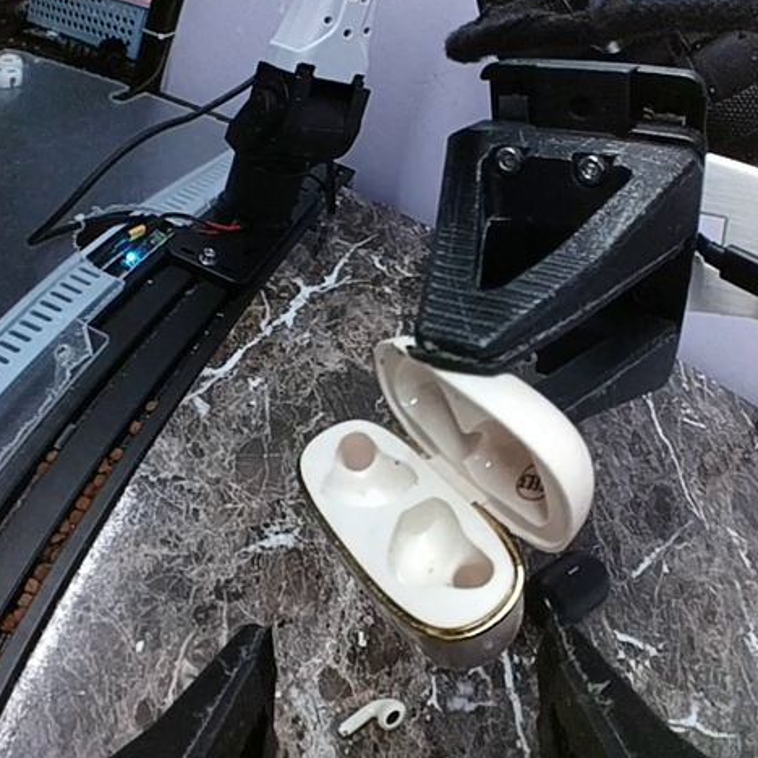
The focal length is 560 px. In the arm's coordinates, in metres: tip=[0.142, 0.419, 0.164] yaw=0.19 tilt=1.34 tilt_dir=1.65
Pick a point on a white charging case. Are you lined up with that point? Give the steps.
White charging case: at (418, 523)
Going straight down, the gripper lands at: (407, 652)
Error right in the picture ≈ -0.007 m
Error up in the picture ≈ 0.016 m
Picture right, in the arm's axes = (cos(yaw), sin(yaw)) = (cos(0.19), sin(0.19)) = (0.982, 0.189)
Picture up, in the arm's axes = (-sin(yaw), cos(yaw)) = (-0.189, 0.982)
Move = error right × picture right + error up × picture up = -0.007 × (0.982, 0.189) + 0.016 × (-0.189, 0.982) = (-0.010, 0.014) m
Target = tip + move = (0.142, 0.419) + (-0.010, 0.014) = (0.132, 0.433) m
Distance to move = √((-0.010)² + 0.014²) = 0.017 m
Lined up (within 0.02 m)? 0.017 < 0.02, so yes
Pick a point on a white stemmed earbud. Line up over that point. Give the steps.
White stemmed earbud: at (386, 710)
Going straight down, the gripper lands at: (407, 652)
Error right in the picture ≈ 0.057 m (measured in the arm's xy plane; from this camera angle, the point appears left of the landing spot)
Error up in the picture ≈ 0.029 m (measured in the arm's xy plane; from this camera angle, the point appears below the landing spot)
Picture right, in the arm's axes = (cos(yaw), sin(yaw)) = (cos(0.19), sin(0.19)) = (0.982, 0.189)
Picture up, in the arm's axes = (-sin(yaw), cos(yaw)) = (-0.189, 0.982)
Move = error right × picture right + error up × picture up = 0.057 × (0.982, 0.189) + 0.029 × (-0.189, 0.982) = (0.050, 0.039) m
Target = tip + move = (0.142, 0.419) + (0.050, 0.039) = (0.192, 0.458) m
Distance to move = √(0.050² + 0.039²) = 0.063 m
Lined up already (within 0.02 m)? 0.063 ≥ 0.02, so no
